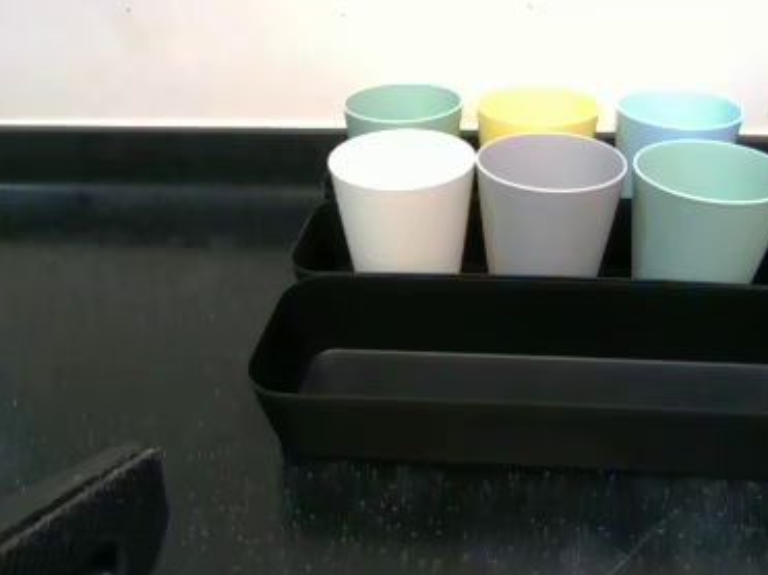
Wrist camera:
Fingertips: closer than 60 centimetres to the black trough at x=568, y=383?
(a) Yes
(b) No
a
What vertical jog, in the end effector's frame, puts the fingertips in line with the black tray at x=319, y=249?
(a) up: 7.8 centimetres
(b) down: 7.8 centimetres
b
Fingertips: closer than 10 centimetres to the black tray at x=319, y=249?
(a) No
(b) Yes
a
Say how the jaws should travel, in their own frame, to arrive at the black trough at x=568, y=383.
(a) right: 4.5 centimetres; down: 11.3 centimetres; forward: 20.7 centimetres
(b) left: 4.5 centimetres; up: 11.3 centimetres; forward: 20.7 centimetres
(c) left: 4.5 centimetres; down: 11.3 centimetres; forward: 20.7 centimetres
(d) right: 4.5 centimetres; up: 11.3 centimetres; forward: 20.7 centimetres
a
